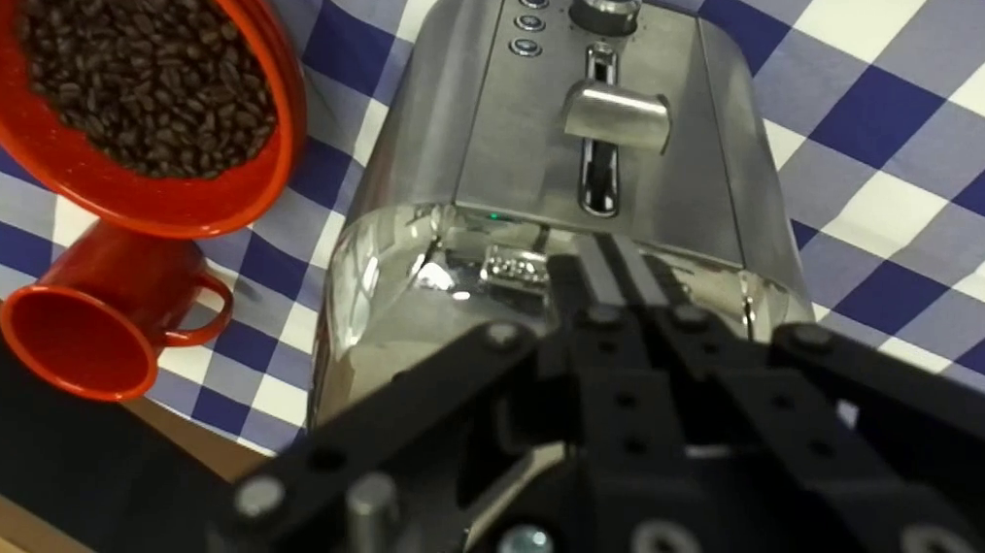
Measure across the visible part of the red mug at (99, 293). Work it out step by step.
Actual size ≈ 8.1 cm
Edge pixels: (64, 251), (156, 360)
Size in pixels = √((156 - 64)² + (360 - 251)²) = 143 px
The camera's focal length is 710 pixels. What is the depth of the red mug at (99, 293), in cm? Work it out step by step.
Distance from the camera = focal length × actual size / size in pixels = 710 × 8.1 / 143 = 40.2 cm
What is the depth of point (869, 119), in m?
0.327
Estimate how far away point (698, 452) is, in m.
0.098
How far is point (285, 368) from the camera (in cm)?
51.0
